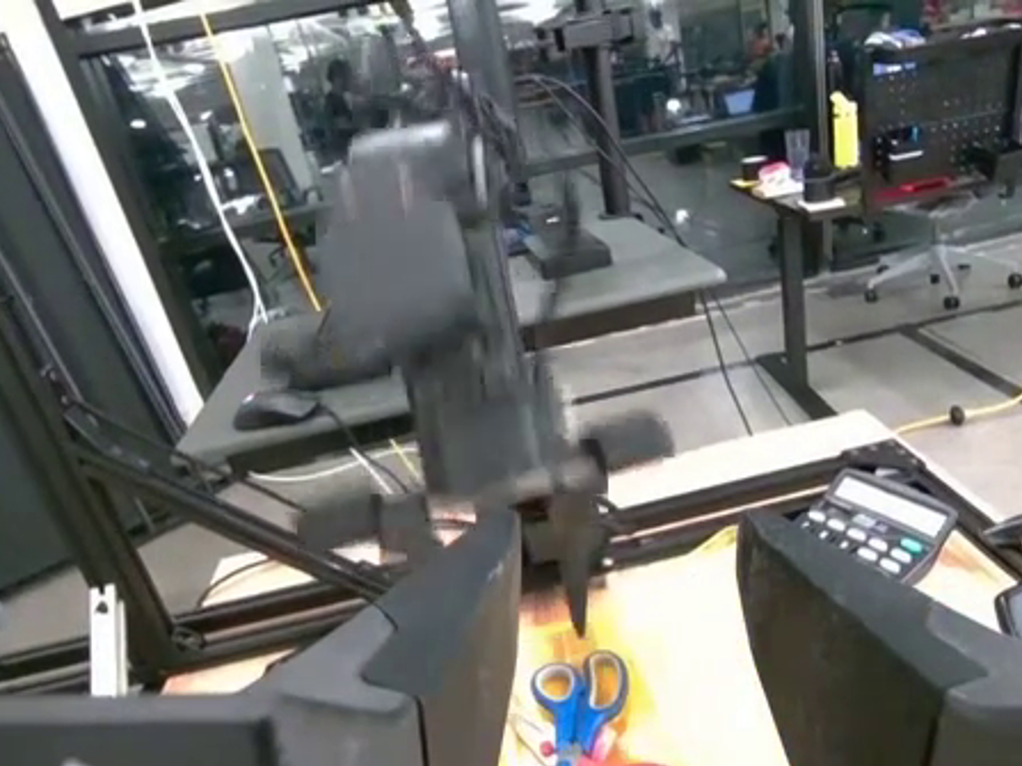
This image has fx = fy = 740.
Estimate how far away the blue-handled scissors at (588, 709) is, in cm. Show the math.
Actual size ≈ 5.4 cm
Opposite edges: (554, 721), (626, 698)
Size in pixels = √((626 − 554)² + (721 − 698)²) = 76 px
Depth = focal length × actual size / size in pixels = 740 × 5.4 / 76 = 52.6 cm
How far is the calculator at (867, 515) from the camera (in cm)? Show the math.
Actual size ≈ 10.8 cm
Opposite edges: (826, 494), (938, 551)
Size in pixels = √((938 − 826)² + (551 − 494)²) = 126 px
Depth = focal length × actual size / size in pixels = 740 × 10.8 / 126 = 63.4 cm
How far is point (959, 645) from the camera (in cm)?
6.5
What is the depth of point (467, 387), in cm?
33.5
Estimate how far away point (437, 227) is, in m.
0.299
